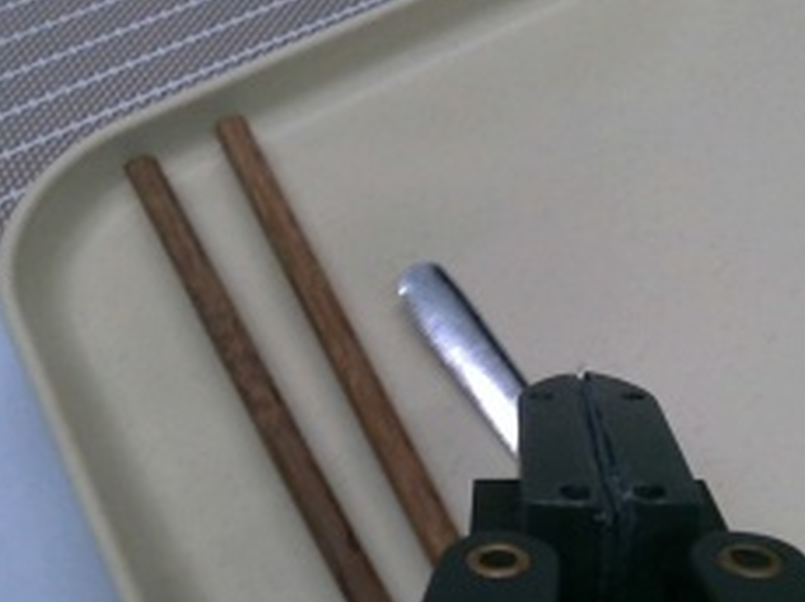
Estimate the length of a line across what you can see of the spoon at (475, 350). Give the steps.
True size ≈ 1.1 cm
Edge pixels: (448, 371), (496, 336)
Size in pixels = √((496 - 448)² + (371 - 336)²) = 59 px
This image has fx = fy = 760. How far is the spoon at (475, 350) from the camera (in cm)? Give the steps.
Distance = focal length · true size / size in pixels = 760 · 1.1 / 59 = 14.2 cm
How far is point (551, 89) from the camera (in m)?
0.17
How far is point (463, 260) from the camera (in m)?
0.15
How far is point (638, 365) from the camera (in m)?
0.14
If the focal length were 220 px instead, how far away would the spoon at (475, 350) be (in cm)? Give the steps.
Distance = focal length · true size / size in pixels = 220 · 1.1 / 59 = 4.1 cm
